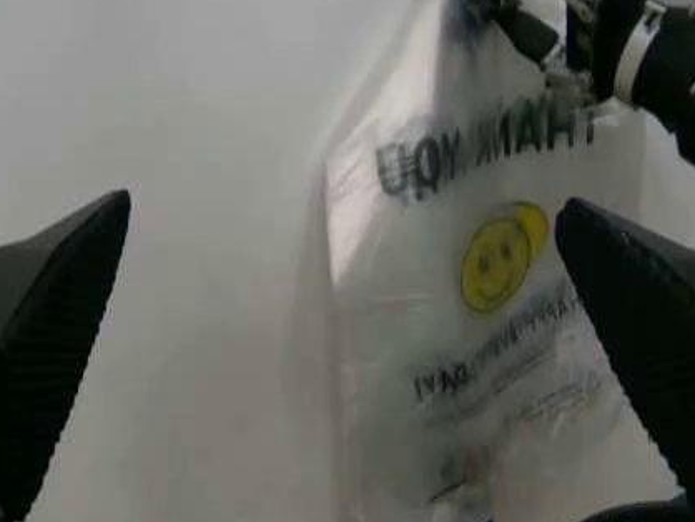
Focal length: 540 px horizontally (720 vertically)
- Tell me the distance from the viewpoint to the surface at 602,424. Tell me briefly.
- The camera is 62.5 centimeters from the surface at 602,424.
- Find the depth of the surface at 105,160. Tell me briefly.
- Around 38.9 centimeters.
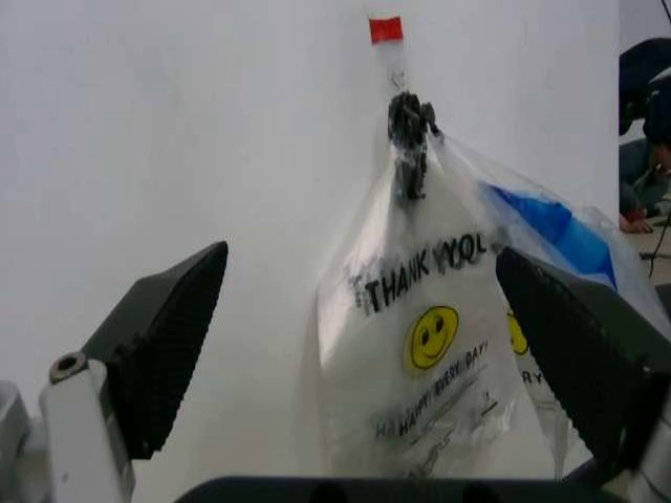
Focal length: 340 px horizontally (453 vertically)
- Tell me the distance from the viewpoint to the surface at 651,77. Tell me briefly.
- The camera is 96.4 centimeters from the surface at 651,77.
- Find the depth of the surface at 520,419. Tell me briefly.
- Around 61.8 centimeters.
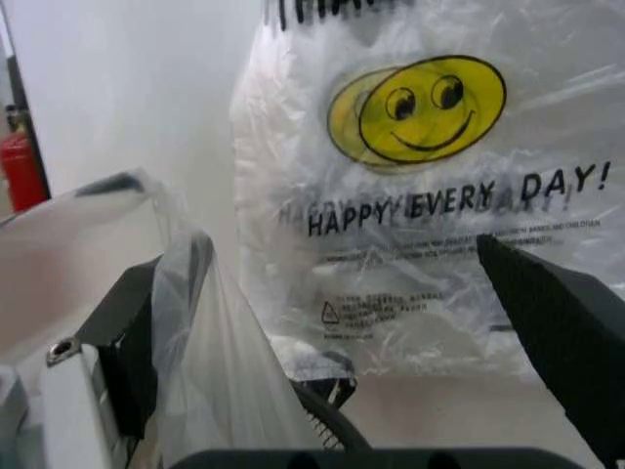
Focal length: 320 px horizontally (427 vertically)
- Tell me the distance from the viewpoint to the surface at 326,270. Tell me briefly.
- The camera is 28.0 centimeters from the surface at 326,270.
- Find the depth of the surface at 352,41. Tell me briefly.
- Around 25.4 centimeters.
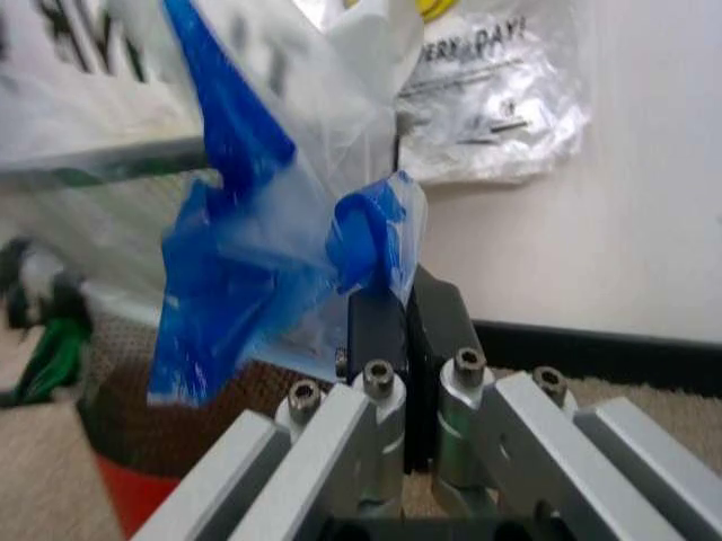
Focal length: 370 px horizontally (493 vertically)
- Tell me the distance from the viewpoint to the surface at 482,122. Tell me briefly.
- The camera is 40.7 centimeters from the surface at 482,122.
- Find the depth of the surface at 540,73. Tell me briefly.
- Around 38.4 centimeters.
